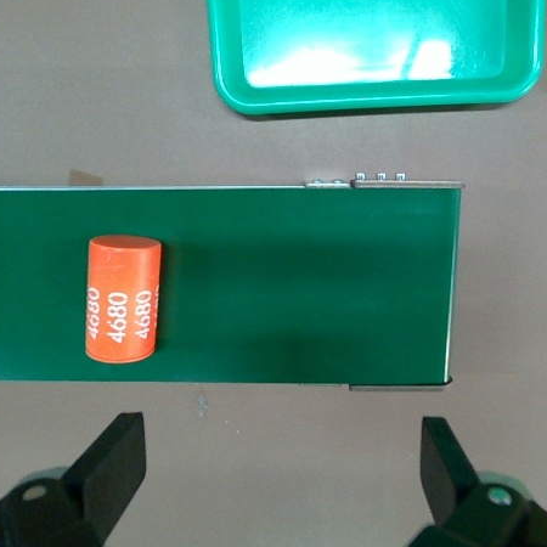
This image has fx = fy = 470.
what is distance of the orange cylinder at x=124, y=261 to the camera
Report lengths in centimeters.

Approximately 31.1 cm.

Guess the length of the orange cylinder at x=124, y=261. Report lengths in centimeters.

Approximately 9.0 cm.

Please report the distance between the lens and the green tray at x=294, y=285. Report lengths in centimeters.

Approximately 34.7 cm.

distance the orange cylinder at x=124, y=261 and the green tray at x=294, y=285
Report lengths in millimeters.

Approximately 118 mm.

